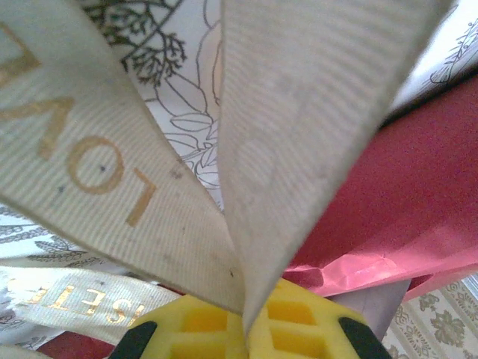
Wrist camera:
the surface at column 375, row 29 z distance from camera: 3.4 cm
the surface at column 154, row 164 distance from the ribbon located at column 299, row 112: 2.8 cm
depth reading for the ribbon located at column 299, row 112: 4.3 cm
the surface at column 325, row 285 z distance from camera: 10.9 cm
